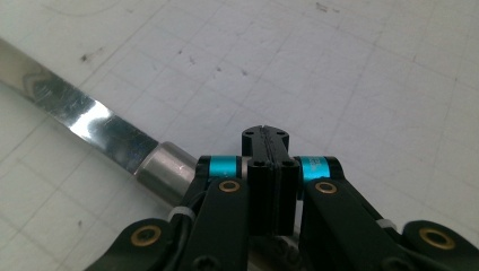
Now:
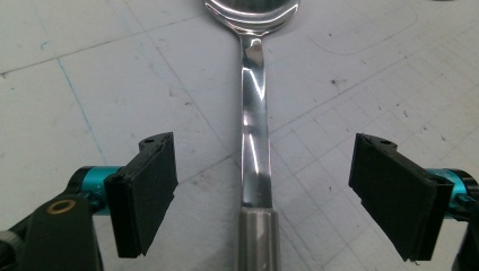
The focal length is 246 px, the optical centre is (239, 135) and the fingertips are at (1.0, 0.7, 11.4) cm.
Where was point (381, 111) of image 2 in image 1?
[156, 71]
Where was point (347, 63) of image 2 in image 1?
[105, 22]
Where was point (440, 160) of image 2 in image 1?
[240, 106]
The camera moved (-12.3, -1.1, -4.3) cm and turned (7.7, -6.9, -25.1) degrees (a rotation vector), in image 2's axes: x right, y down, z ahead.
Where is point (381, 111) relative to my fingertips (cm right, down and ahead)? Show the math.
Same point in image 1: (156, 71)
Lens distortion: small
Corrected for the turn = (156, 71) rotated by (-7.7, 6.9, 25.1) degrees = (215, 84)
Shift in x = 215 - 381 = -166 px
Pixels from centre = 215 - 239 = -24 px
Depth = (focal length * move right - pixels from centre * move ahead) / shift = (246 * (-12.3) - (-24) * (-4.3)) / (-166) = (-3025.8 - 103.2) / (-166) = -3129 / (-166) = 18.8 cm
Right of the camera = (x - centre x) * depth / focal length = (381 - 239) * 18.8 / 246 = 10.9 cm
Down from the camera = (y - centre y) * depth / focal length = (111 - 135) * 18.8 / 246 = -1.8 cm
From the fingertips = (right, down, depth) - fingertips = (10.9, -1.8, 18.8) - (1.0, 0.7, 11.4) = (9.9, -2.5, 7.4) cm
Between the fingers? no
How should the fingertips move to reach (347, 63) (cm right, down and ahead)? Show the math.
Same point in image 1: (105, 22)
Lens distortion: small
Corrected for the turn = (105, 22) rotated by (-7.7, 6.9, 25.1) degrees = (194, 28)
Shift in x = 194 - 347 = -153 px
Pixels from centre = 194 - 239 = -45 px
Depth = (focal length * move right - pixels from centre * move ahead) / shift = (246 * (-12.3) - (-45) * (-4.3)) / (-153) = (-3025.8 - 193.5) / (-153) = -3219.3 / (-153) = 21.0 cm
Right of the camera = (x - centre x) * depth / focal length = (347 - 239) * 21.0 / 246 = 9.2 cm
Down from the camera = (y - centre y) * depth / focal length = (63 - 135) * 21.0 / 246 = -6.1 cm
From the fingertips = (right, down, depth) - fingertips = (9.2, -6.1, 21.0) - (1.0, 0.7, 11.4) = (8.2, -6.8, 9.6) cm
Between the fingers? no
